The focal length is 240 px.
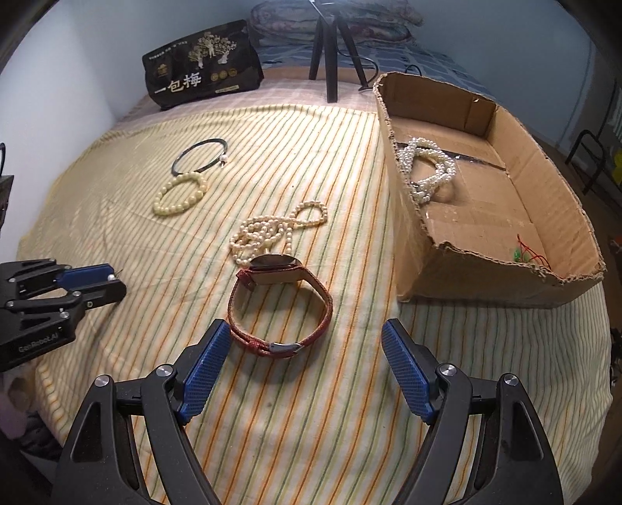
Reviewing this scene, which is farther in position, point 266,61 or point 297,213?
point 266,61

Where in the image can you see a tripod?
(327, 51)

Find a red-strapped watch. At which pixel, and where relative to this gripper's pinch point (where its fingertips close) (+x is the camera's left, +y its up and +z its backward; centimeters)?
(282, 301), offset (1.6, 1.0, -1.6)

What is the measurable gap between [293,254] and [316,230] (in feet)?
0.08

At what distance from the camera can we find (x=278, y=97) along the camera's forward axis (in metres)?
0.31

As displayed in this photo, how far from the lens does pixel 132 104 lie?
0.42 metres

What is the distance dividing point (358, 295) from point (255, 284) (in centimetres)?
6.4

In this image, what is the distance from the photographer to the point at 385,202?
178mm

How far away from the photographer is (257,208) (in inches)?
7.26

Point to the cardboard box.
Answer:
(560, 253)

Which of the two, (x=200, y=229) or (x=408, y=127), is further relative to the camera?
(x=408, y=127)

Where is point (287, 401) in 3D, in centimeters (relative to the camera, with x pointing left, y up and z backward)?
(1.0, -7.7, -11.3)

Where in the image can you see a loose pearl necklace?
[272, 231]

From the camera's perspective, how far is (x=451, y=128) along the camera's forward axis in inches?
9.24

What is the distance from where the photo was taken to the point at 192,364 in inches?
3.02

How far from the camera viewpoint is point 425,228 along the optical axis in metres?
0.09

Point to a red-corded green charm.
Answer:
(525, 253)

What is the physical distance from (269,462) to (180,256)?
155 mm

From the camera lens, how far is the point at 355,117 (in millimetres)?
257

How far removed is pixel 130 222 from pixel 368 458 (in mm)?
278

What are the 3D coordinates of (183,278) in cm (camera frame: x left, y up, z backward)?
(8.9, -1.4, -15.7)

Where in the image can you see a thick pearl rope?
(428,167)

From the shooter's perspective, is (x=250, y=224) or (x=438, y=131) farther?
(x=438, y=131)
